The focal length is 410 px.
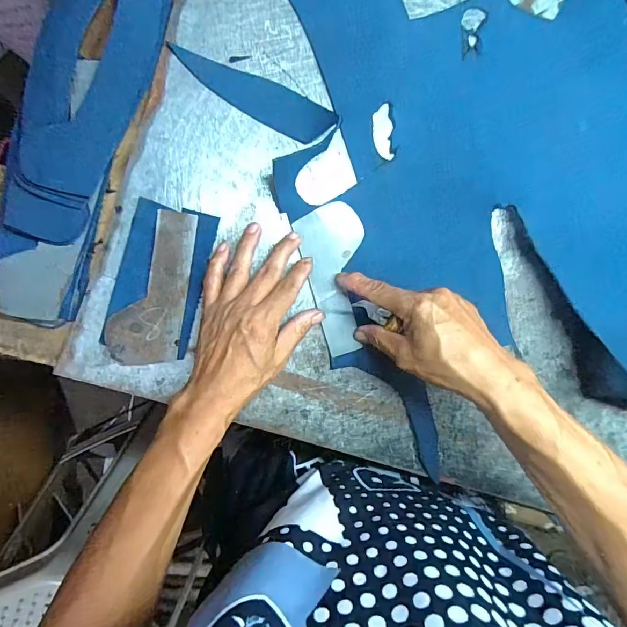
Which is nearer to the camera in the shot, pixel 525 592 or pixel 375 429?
pixel 525 592

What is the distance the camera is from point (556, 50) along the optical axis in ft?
1.311

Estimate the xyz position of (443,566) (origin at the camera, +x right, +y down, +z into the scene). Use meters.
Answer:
(0.084, 0.163, 0.265)

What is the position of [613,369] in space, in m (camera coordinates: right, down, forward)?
(0.290, 0.054, 0.399)

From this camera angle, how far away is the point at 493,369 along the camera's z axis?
12.35 inches

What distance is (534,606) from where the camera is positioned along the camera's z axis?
0.257 metres

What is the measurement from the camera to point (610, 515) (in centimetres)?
28.8

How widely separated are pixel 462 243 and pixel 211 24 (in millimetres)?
300

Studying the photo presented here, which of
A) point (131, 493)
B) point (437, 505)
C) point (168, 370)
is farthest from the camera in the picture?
point (168, 370)

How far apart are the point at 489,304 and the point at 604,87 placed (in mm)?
243

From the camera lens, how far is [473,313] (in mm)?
348

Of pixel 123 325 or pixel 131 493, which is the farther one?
pixel 123 325

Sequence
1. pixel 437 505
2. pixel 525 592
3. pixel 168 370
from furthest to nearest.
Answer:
pixel 168 370 > pixel 437 505 > pixel 525 592

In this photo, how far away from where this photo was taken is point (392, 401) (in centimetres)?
41.6

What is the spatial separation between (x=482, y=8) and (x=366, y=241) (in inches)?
9.50

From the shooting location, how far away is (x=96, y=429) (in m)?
1.281

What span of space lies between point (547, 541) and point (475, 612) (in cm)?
26.0

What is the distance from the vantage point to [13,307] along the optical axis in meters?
0.351

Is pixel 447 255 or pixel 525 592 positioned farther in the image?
pixel 447 255

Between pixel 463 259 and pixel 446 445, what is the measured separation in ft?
0.624

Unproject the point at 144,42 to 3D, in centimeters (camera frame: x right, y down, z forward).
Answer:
(-14.4, -23.0, 34.9)

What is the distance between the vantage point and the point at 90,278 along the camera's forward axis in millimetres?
370

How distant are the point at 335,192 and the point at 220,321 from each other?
6.38 inches
